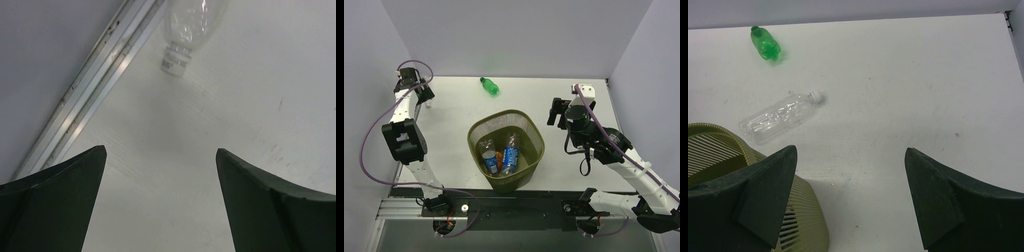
How far must the arm move sideways so the gripper is aligned with the bottle @ 185,29?
Options: 25 mm left | 25 mm right
25 mm right
how far left-right is the metal rail @ 89,100 relative to the hand
Options: 97 mm right | 97 mm left
97 mm left
Quick check: fingertips to the bottle @ 185,29, along the approach axis, how far?
Options: 289 mm | 174 mm
174 mm
